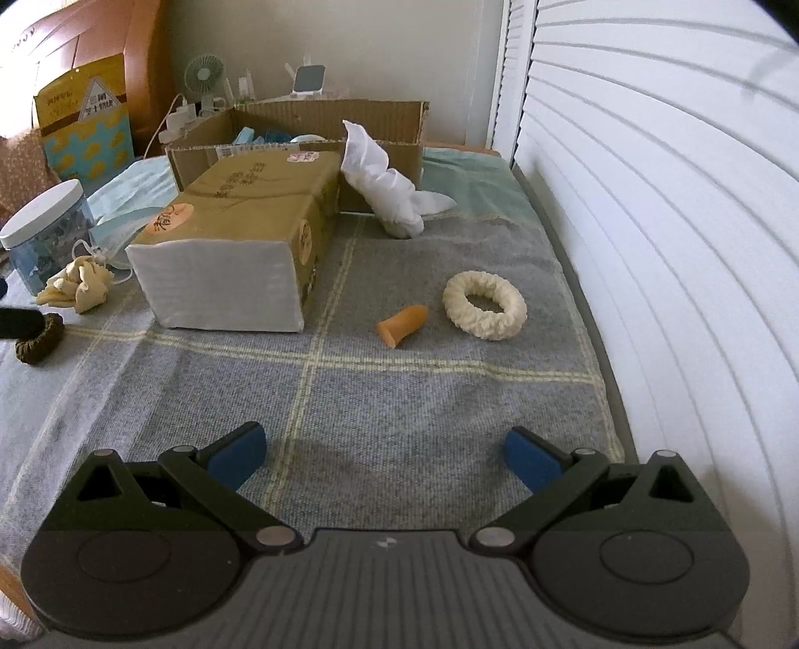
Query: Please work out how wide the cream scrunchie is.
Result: 0.046 m
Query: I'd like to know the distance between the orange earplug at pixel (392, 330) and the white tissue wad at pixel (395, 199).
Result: 0.103 m
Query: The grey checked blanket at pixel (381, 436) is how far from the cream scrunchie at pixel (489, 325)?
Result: 0.077 m
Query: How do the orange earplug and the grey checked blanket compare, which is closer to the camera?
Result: The grey checked blanket
